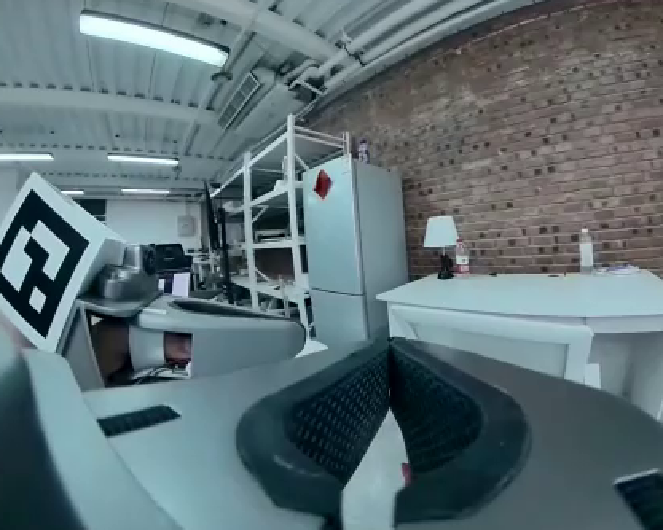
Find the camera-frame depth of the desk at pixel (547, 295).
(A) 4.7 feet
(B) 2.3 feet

(B) 2.3 feet

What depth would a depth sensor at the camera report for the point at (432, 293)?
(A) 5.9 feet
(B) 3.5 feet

(B) 3.5 feet

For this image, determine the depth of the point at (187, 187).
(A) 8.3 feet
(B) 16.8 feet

(B) 16.8 feet

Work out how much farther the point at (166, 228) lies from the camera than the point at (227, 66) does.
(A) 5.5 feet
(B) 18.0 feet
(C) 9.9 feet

(C) 9.9 feet

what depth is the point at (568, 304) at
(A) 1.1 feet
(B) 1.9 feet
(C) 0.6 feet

(B) 1.9 feet

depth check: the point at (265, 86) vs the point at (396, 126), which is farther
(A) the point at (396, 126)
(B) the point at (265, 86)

(B) the point at (265, 86)

